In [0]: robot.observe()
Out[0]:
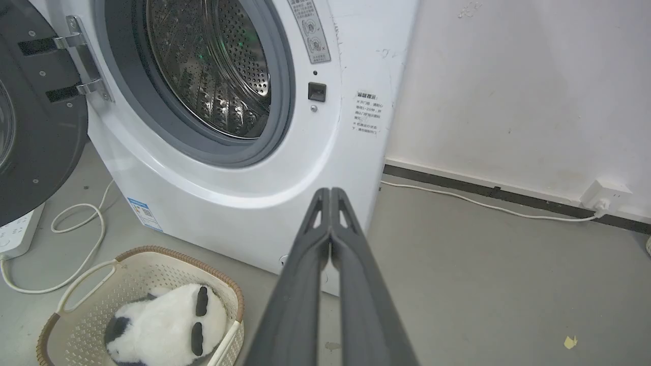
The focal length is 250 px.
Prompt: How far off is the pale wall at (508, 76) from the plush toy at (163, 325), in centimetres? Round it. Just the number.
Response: 96

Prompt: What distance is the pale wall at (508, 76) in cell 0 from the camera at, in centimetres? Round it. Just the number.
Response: 65

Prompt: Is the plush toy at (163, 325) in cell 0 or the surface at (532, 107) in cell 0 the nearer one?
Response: plush toy at (163, 325) in cell 0

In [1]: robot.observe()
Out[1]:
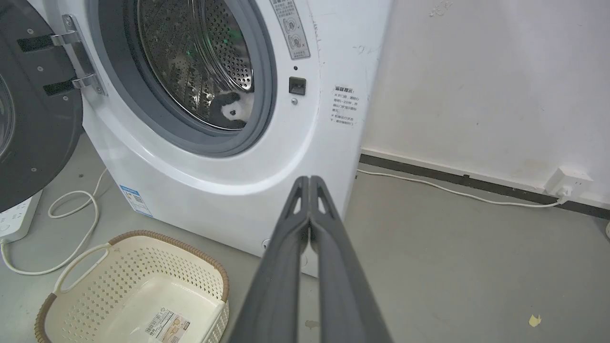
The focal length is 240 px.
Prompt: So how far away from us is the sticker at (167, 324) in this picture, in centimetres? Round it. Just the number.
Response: 50

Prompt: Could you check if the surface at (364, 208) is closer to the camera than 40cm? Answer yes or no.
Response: no

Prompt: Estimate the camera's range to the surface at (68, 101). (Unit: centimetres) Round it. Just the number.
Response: 40

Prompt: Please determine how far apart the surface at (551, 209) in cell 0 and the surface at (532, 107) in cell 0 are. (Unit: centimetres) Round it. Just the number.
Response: 37

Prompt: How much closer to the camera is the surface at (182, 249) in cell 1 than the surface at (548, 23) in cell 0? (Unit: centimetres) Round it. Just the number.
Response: 8

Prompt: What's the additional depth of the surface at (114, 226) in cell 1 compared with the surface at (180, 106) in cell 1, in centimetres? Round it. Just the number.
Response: 17

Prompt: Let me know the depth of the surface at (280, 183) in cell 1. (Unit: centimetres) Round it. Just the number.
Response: 40

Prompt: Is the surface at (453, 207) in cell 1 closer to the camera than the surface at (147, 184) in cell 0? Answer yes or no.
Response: no

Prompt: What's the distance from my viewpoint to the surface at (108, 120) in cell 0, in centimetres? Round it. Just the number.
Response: 47

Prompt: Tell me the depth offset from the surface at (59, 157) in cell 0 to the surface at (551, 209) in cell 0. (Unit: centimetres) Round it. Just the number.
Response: 38

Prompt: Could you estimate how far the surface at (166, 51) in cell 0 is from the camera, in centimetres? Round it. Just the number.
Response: 47

